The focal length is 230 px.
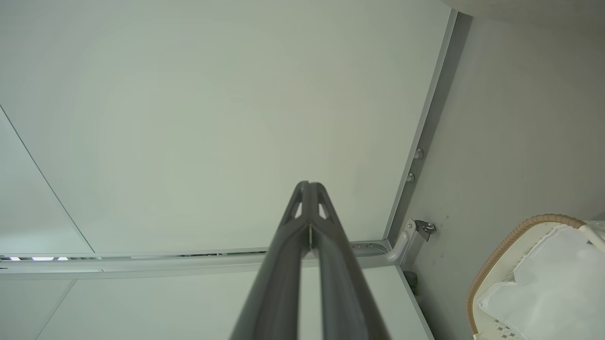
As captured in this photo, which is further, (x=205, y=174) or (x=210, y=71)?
(x=205, y=174)

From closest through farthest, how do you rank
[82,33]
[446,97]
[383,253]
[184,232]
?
[82,33], [446,97], [184,232], [383,253]

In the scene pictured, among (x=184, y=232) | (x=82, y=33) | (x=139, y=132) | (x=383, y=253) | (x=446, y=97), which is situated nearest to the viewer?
(x=82, y=33)

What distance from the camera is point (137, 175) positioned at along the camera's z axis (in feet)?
2.206

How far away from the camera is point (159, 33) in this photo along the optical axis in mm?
502

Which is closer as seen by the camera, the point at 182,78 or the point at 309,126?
the point at 182,78

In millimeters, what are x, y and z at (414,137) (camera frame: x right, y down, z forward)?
(352, -100, 718)

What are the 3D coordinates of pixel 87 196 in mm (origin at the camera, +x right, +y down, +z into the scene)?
(-655, 84, 683)

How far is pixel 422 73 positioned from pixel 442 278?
2.022ft

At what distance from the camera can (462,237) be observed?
0.625 meters

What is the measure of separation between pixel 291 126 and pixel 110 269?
777 millimetres

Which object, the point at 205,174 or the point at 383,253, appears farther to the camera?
the point at 383,253

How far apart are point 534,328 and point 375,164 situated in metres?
0.510

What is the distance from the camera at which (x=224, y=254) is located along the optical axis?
0.870 meters

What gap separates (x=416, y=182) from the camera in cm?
84.1

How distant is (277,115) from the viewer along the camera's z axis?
644mm

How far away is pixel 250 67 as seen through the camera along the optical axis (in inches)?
22.46

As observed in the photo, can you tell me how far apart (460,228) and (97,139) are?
3.336ft

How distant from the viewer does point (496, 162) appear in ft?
1.701

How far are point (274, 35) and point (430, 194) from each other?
0.670 m

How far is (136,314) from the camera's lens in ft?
2.124

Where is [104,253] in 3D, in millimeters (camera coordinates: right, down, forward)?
(-718, 307, 813)

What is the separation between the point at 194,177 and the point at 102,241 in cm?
44.0
